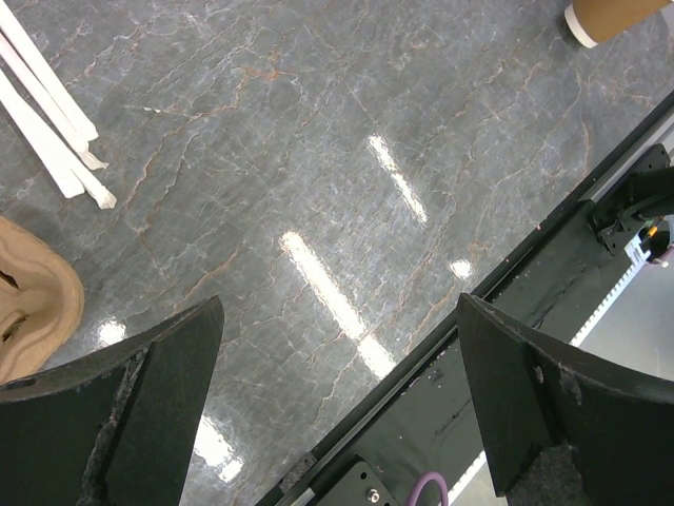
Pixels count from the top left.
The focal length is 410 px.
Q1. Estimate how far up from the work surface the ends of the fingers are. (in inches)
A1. Approx. 8.9 inches.

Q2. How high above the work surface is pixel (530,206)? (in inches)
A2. Approx. 0.0 inches.

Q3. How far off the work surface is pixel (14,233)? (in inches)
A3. Approx. 2.5 inches.

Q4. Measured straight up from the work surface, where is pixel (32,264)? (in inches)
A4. Approx. 2.3 inches.

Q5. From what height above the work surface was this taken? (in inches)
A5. Approx. 14.3 inches.

